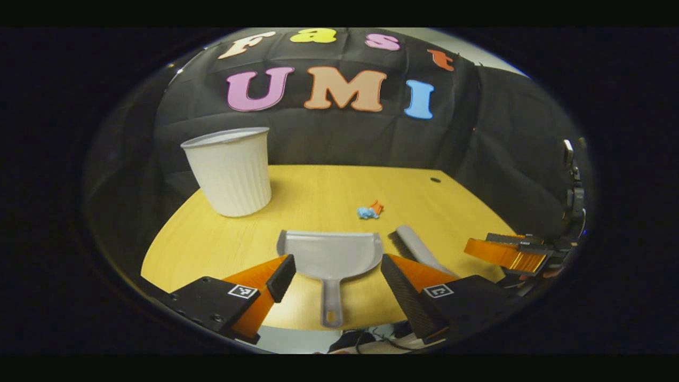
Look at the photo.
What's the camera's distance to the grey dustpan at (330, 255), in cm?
The depth is 31 centimetres.

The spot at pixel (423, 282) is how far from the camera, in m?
It's 0.08 metres away.

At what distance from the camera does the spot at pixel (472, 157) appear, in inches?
It's 30 inches away.

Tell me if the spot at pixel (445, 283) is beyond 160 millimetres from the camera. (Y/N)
N

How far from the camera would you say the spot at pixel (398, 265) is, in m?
About 0.11 metres.

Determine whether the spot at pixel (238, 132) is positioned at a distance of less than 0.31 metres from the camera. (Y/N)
N

